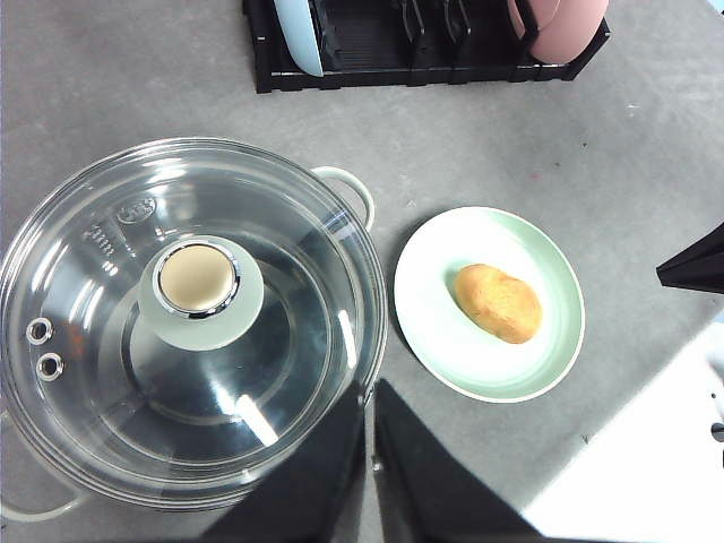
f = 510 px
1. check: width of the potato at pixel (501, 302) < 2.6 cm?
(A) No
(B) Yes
A
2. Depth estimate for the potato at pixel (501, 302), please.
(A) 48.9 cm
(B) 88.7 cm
A
